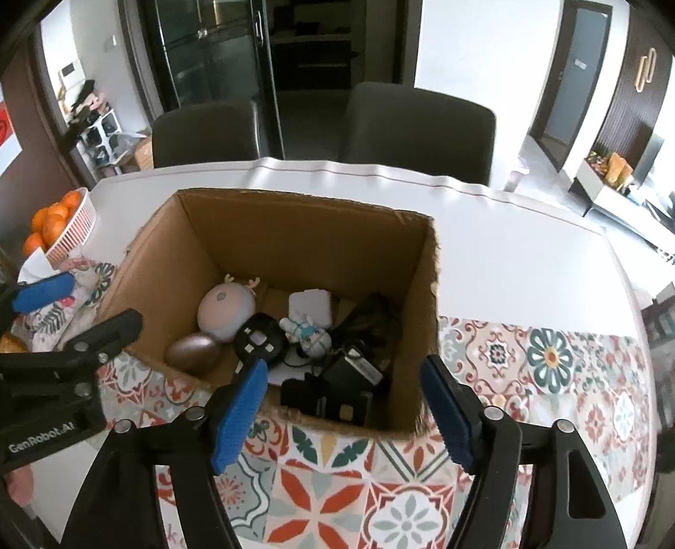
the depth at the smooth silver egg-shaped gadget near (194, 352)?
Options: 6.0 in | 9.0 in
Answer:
9.0 in
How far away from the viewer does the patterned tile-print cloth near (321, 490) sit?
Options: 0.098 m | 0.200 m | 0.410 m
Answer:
0.200 m
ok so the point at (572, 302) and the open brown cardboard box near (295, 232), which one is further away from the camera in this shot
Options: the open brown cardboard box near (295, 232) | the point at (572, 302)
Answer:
the point at (572, 302)
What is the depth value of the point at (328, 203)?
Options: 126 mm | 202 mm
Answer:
202 mm
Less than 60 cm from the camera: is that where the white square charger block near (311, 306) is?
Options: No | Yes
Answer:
Yes
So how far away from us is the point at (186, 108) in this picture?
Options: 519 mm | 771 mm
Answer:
519 mm
